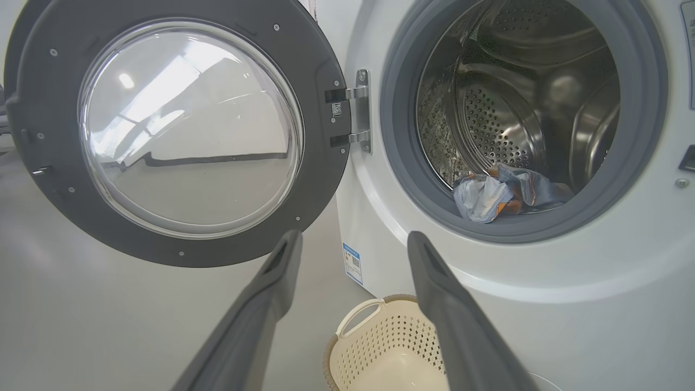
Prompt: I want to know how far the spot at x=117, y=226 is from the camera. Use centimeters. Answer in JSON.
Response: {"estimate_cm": 40.2}

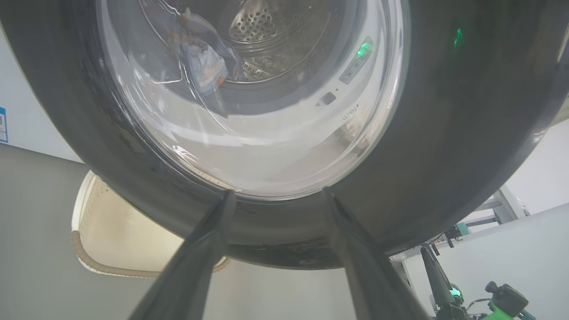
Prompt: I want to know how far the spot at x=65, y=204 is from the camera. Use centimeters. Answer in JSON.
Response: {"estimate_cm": 42.4}

